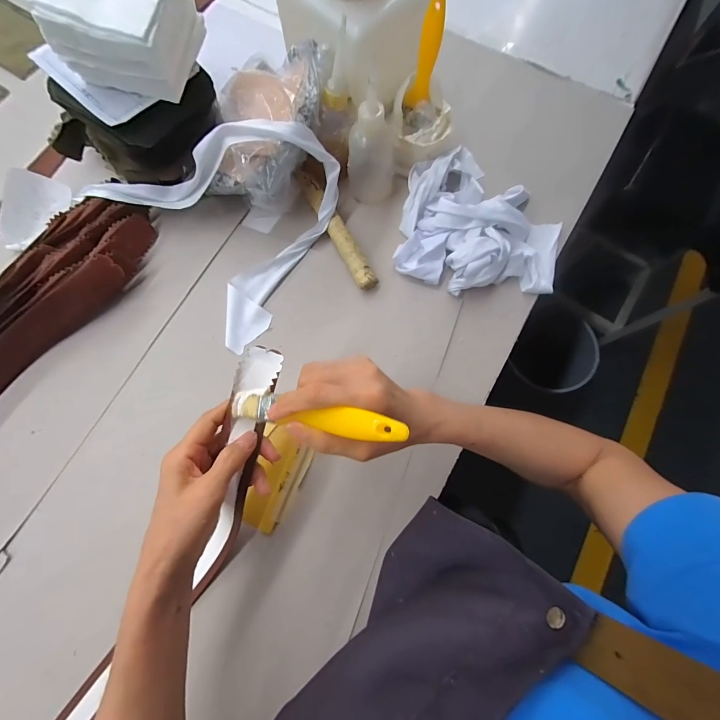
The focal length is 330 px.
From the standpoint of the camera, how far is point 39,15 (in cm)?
30.0

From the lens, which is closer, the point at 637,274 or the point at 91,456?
the point at 91,456

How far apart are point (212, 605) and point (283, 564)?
0.263 feet

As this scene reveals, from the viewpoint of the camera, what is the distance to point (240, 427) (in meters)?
0.299

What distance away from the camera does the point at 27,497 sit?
1.258ft

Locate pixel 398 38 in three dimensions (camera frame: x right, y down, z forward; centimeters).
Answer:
(4.5, -37.9, 39.6)

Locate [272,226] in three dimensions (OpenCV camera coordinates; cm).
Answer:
(-12.4, -19.0, 47.7)

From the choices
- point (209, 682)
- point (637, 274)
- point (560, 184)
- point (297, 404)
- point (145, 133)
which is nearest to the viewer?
point (297, 404)

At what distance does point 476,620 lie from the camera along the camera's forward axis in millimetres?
239

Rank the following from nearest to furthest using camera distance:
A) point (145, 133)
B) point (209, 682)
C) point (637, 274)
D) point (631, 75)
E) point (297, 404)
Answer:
point (297, 404)
point (209, 682)
point (145, 133)
point (631, 75)
point (637, 274)

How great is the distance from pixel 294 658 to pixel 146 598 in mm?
180

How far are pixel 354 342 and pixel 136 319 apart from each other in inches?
11.20

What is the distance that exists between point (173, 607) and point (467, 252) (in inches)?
17.80

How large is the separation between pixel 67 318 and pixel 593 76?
88.6 cm

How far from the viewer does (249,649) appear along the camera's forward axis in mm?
335

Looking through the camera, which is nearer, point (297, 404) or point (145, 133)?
point (297, 404)

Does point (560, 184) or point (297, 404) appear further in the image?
point (560, 184)

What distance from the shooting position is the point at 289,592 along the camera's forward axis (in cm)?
35.2

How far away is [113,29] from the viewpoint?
30.4 centimetres

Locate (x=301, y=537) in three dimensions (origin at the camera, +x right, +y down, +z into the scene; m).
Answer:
(-0.064, 0.195, 0.369)

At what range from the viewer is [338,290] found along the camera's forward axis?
1.484ft

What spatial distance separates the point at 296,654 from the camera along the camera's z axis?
33.2 cm

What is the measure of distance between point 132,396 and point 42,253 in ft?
0.694
